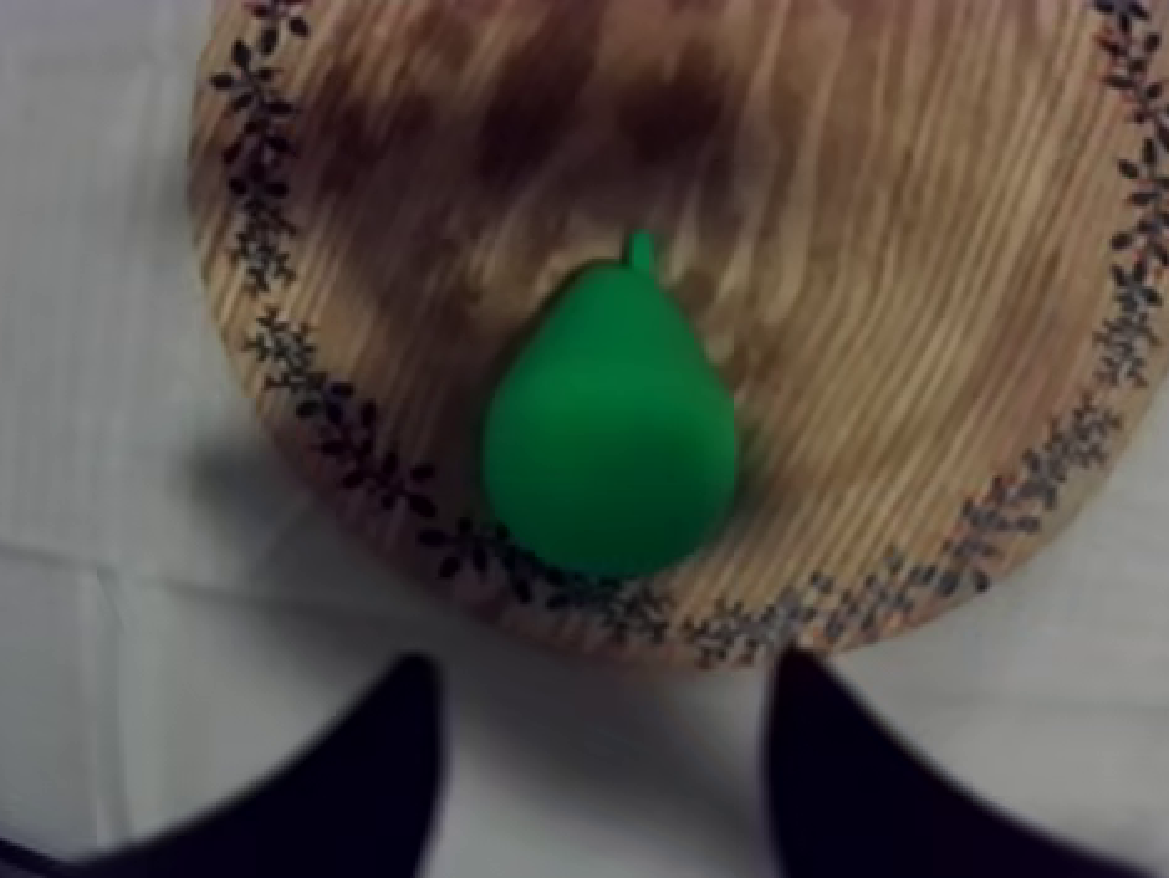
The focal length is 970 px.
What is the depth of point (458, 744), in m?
0.295
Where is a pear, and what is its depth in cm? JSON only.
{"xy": [613, 434], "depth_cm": 22.2}
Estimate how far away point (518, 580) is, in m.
0.275
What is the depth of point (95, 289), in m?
0.266
